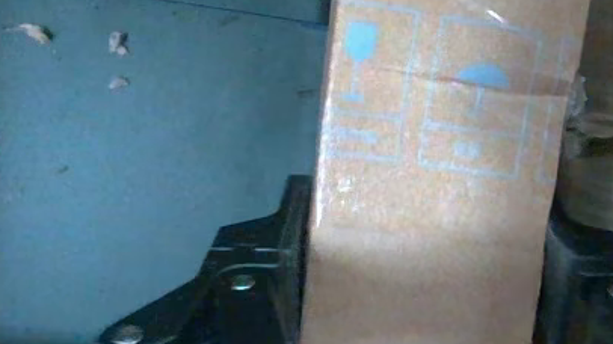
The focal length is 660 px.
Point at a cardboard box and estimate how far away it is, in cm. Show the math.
Position in the image: (446, 225)
Edge pixels: (315, 179), (546, 216)
Size in pixels = sqrt((546 - 315)**2 + (216 - 179)**2) = 234 px
Real size ~ 4.8 cm
Distance from the camera = focal length * real size / size in pixels = 660 * 4.8 / 234 = 13.5 cm
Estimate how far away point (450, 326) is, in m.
0.138
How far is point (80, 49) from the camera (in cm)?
28.3
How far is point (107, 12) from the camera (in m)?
0.281
